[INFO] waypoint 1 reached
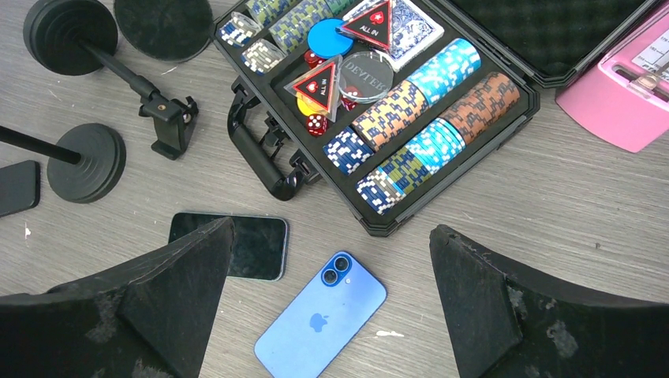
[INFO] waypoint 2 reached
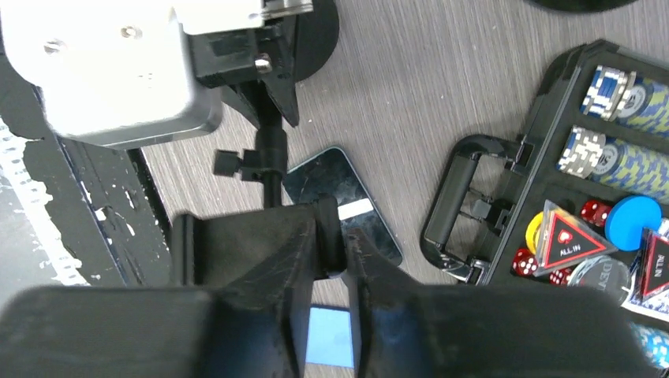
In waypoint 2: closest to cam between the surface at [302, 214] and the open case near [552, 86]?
surface at [302, 214]
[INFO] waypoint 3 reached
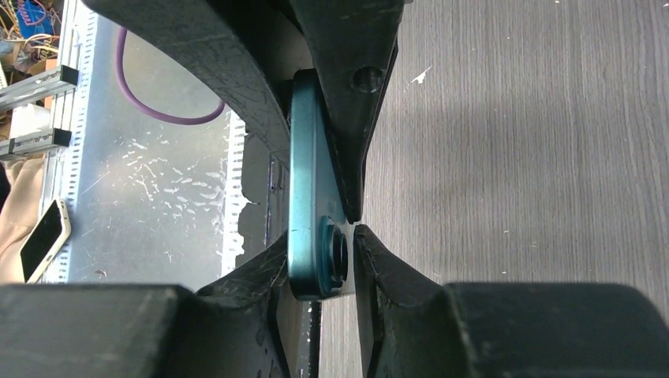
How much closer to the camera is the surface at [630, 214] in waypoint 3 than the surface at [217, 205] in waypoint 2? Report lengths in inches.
4
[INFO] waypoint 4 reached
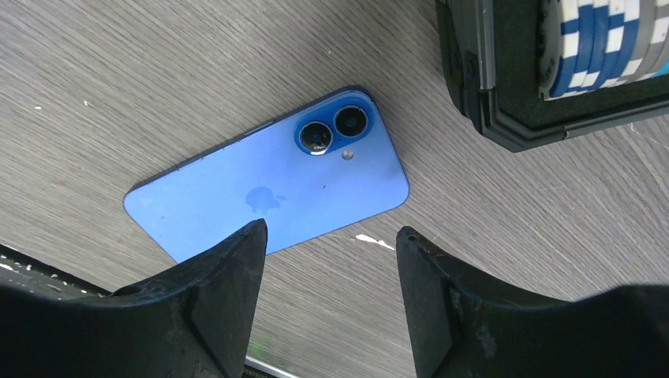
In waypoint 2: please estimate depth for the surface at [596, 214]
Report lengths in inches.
12
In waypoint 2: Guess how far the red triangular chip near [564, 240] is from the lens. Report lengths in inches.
12
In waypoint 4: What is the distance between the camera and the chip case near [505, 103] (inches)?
4
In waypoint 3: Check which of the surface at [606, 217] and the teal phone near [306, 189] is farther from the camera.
surface at [606, 217]
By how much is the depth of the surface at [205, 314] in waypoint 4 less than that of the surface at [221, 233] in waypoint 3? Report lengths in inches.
14
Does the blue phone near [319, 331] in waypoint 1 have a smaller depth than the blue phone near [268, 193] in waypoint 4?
no
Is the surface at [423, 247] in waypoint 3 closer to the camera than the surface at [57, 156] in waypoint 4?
no
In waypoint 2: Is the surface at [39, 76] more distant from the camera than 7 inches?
no
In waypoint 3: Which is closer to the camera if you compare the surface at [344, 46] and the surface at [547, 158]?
surface at [344, 46]
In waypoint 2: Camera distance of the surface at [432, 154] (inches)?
14
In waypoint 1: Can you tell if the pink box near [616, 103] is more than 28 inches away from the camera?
no
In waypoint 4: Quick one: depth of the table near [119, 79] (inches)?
6
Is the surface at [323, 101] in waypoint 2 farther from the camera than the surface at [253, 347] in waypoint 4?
yes
